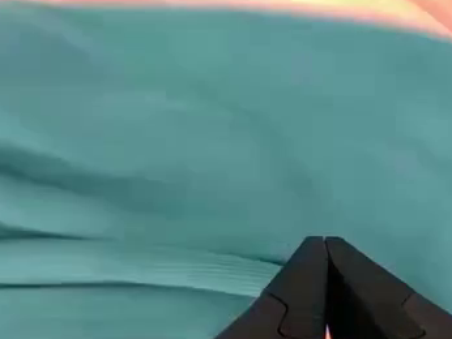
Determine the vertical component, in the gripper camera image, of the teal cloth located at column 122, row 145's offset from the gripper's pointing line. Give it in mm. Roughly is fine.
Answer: 8 up
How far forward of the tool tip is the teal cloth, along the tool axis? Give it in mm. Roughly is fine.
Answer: 81
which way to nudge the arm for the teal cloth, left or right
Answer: left
